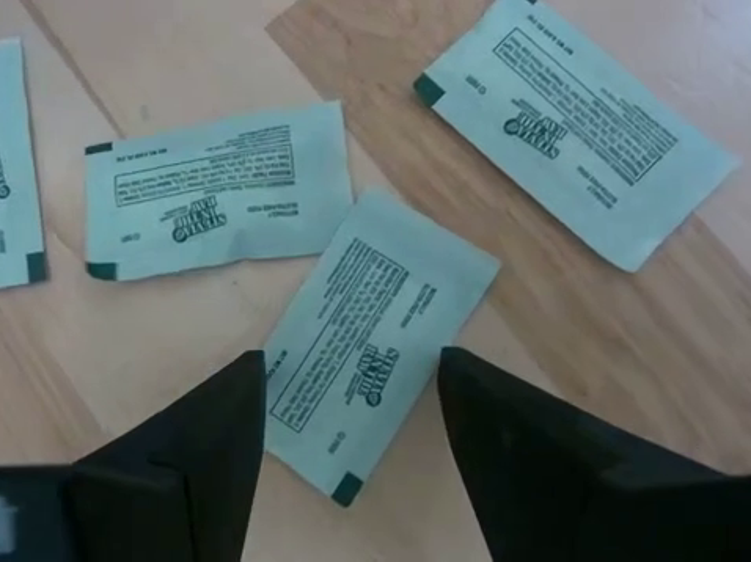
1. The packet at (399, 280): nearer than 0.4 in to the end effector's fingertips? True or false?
False
